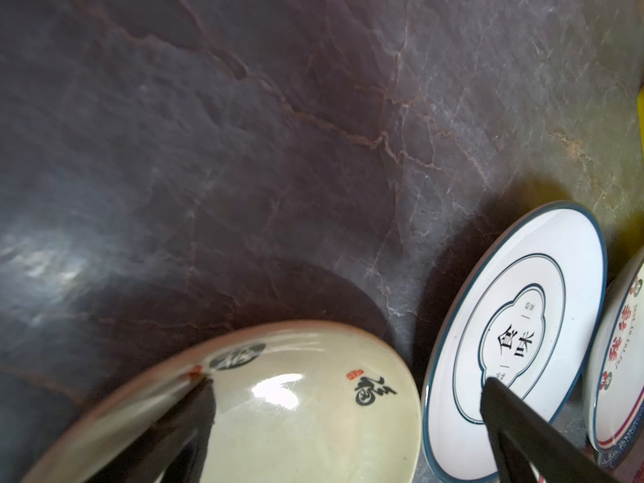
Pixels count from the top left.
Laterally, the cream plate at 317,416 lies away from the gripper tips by 13 millimeters to the left.
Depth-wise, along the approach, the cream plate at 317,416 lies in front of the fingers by 17 millimeters.
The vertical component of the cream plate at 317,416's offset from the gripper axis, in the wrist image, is 36 millimeters down.
